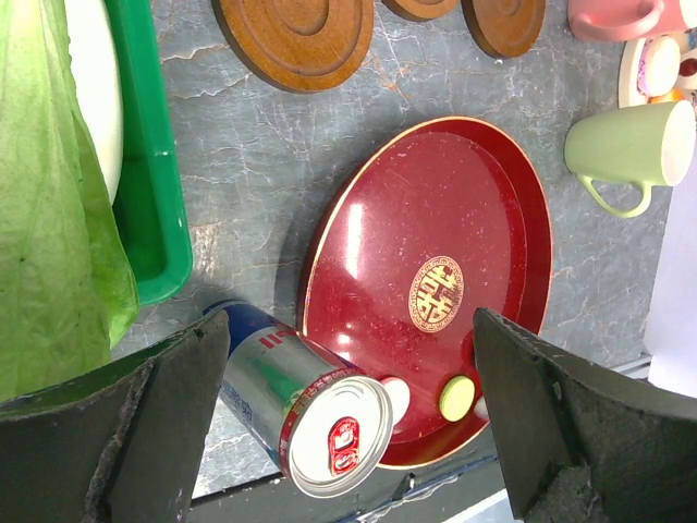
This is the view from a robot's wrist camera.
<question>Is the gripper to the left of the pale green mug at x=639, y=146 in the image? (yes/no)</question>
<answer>yes</answer>
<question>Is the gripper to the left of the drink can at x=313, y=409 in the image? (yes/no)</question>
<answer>no</answer>
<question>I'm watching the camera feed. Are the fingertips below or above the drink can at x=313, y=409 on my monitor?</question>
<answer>above</answer>
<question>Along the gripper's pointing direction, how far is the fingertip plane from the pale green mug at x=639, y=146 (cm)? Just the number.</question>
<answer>26.8</answer>
